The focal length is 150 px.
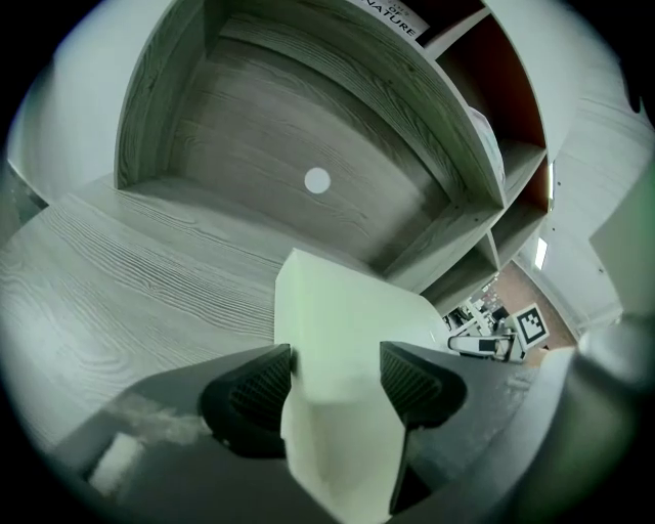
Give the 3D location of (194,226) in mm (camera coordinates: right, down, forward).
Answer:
(-192, -56, 168)

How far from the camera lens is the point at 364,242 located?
0.385 meters

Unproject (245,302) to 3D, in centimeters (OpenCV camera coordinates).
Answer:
(-9.5, 3.8, 15.1)

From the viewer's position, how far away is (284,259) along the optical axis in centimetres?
23.9

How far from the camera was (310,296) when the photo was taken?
0.351ft

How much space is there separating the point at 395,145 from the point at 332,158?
127 mm

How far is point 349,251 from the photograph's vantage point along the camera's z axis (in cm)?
39.7

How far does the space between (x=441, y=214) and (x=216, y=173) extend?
52.3 centimetres

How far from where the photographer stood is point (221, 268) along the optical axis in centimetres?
15.9

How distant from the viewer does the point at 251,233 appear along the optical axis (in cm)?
23.3

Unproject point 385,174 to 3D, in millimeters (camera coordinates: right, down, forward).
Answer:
(107, -190, 279)

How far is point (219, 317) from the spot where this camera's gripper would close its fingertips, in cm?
11.7

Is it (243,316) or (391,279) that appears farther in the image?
(391,279)

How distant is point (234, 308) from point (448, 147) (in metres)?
0.435

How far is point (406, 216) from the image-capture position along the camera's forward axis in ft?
1.144

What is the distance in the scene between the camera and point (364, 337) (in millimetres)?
106

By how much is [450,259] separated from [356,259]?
0.231 meters

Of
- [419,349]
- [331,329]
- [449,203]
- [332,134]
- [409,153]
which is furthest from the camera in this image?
[449,203]

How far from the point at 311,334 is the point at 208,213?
251 millimetres

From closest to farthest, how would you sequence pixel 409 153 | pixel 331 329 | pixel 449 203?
1. pixel 331 329
2. pixel 409 153
3. pixel 449 203

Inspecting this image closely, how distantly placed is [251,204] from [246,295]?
0.700 feet

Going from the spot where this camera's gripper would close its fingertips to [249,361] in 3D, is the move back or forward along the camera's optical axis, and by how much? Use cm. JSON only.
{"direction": "back", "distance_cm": 5.5}

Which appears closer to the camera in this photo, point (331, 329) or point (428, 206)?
point (331, 329)

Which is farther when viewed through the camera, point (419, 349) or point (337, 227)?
point (337, 227)

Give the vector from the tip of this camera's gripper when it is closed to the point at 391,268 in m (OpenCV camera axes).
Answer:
(0.164, -0.049, 0.328)

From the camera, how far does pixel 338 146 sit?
0.238 metres

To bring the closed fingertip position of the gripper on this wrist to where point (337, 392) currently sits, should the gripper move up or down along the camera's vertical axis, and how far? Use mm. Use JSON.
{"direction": "down", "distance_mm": 22}
